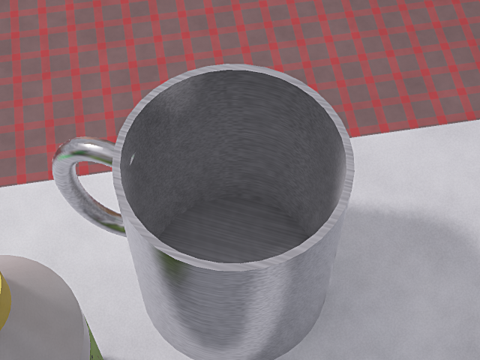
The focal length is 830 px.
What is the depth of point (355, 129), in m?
1.485
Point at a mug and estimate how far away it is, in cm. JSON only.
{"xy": [225, 202], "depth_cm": 42.5}
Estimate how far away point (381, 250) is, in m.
0.416
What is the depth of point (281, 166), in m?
0.387
